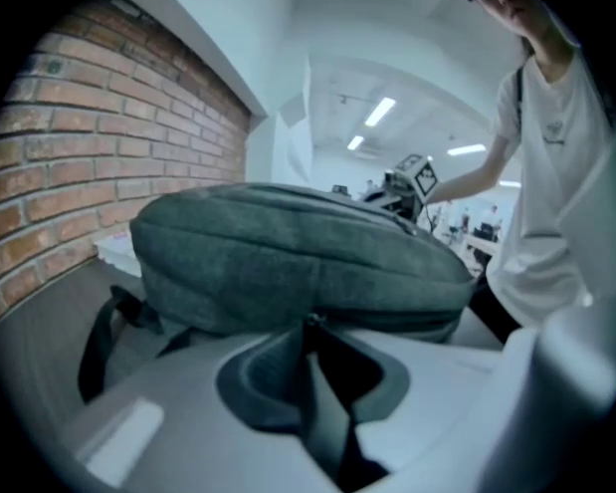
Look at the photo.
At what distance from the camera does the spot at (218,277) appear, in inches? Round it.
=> 3 in.
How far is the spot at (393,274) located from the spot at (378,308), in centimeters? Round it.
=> They're about 3 cm apart.
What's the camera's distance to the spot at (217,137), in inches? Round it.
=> Approximately 23 in.
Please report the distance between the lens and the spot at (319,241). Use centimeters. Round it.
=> 10 cm.
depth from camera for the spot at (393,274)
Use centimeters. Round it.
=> Around 10 cm.
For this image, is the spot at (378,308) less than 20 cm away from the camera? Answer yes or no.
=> yes
